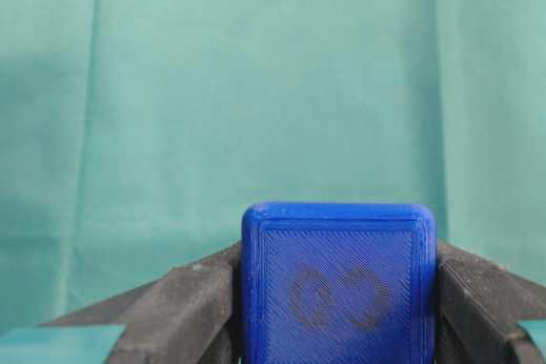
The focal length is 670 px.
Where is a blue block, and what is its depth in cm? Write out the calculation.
Location: (340, 275)
Endpoints: (242, 295), (432, 295)
Apparent size = 432 - 242 = 190 px
True size ≈ 4.0 cm
Distance = focal length * true size / apparent size = 670 * 4.0 / 190 = 14.1 cm
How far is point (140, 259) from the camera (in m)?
0.430
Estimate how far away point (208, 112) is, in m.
0.453
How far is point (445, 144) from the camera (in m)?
0.448
